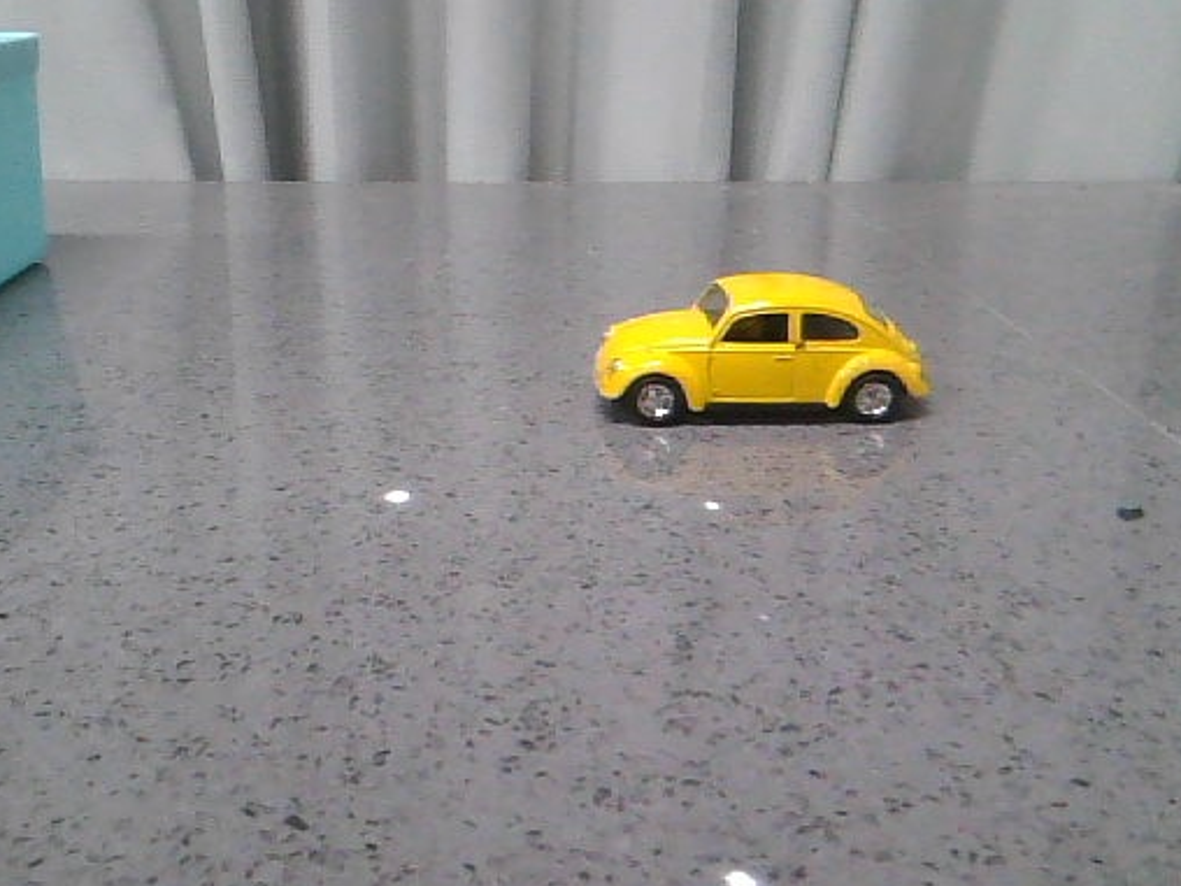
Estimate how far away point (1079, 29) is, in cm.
75.6
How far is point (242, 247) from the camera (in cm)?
77.0
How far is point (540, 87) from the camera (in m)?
0.80
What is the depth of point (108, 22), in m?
0.71
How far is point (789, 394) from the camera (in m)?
0.36
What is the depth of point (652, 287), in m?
0.78
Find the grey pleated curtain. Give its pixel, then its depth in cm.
(175, 54), 78.9 cm
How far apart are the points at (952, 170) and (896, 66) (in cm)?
10.7
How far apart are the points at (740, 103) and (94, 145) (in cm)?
42.8
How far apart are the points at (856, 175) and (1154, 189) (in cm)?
19.9
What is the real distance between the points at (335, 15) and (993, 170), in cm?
46.5
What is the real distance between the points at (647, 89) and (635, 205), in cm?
7.4
